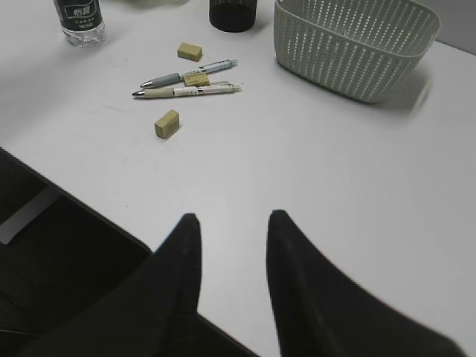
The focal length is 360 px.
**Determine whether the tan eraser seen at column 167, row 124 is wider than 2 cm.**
yes

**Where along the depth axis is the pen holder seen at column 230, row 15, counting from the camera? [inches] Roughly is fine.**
23 in

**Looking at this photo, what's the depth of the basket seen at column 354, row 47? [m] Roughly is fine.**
0.45 m

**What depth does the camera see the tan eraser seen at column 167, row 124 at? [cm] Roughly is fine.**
43 cm

